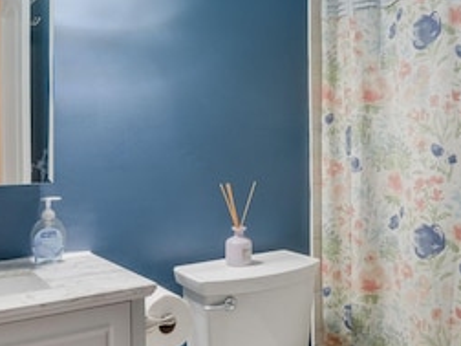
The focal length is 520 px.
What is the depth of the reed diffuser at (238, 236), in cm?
168.0
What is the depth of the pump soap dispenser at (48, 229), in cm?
139.1
